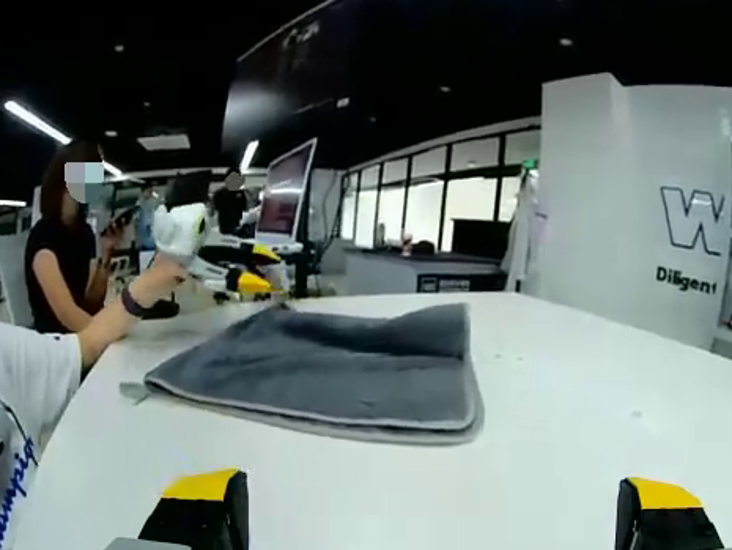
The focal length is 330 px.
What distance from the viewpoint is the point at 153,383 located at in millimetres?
313

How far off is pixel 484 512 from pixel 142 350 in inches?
19.68

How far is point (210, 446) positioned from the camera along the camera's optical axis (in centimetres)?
22.8

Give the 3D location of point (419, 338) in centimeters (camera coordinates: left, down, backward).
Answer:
(-6.8, 8.0, -41.3)

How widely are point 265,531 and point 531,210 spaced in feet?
9.227

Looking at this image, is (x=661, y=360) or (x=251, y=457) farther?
(x=661, y=360)

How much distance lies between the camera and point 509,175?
3.725 metres

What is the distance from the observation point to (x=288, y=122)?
721 millimetres

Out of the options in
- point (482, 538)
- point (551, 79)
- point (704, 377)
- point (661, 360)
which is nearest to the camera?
point (482, 538)

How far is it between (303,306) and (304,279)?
196mm

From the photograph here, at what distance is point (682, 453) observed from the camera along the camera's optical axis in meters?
0.176

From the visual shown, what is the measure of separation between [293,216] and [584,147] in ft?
8.615

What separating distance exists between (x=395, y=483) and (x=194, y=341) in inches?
16.27

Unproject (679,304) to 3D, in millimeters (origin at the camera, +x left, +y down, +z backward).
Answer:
(-2211, 106, -1596)

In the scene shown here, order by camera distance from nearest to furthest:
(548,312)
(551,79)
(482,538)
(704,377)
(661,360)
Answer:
(482,538) → (704,377) → (661,360) → (548,312) → (551,79)

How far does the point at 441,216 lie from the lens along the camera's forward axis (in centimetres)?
479.1

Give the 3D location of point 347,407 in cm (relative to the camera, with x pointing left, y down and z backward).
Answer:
(2.0, 11.9, -28.6)

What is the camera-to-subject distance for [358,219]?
20.123ft

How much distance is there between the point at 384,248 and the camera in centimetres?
320.7

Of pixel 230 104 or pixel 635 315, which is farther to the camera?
pixel 635 315

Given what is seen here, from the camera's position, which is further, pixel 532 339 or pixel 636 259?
pixel 636 259

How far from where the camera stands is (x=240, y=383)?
32.2cm

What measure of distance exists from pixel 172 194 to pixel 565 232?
3.456 metres
